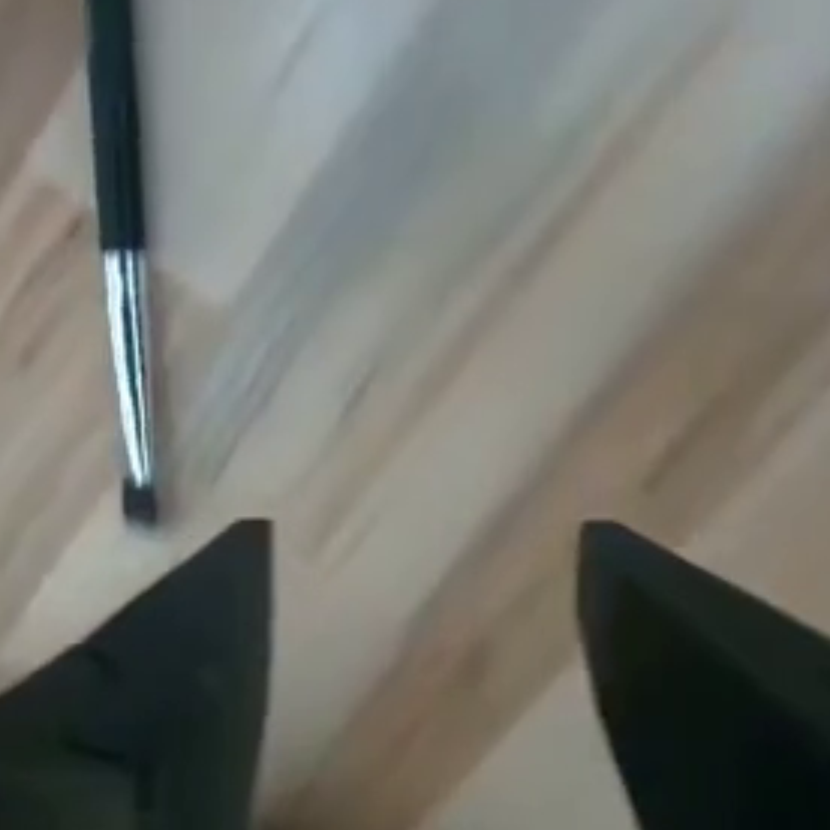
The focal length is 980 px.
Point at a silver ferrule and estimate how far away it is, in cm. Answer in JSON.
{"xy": [127, 269], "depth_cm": 16.8}
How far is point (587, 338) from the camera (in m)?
0.160
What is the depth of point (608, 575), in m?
0.094
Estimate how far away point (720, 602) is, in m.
0.084
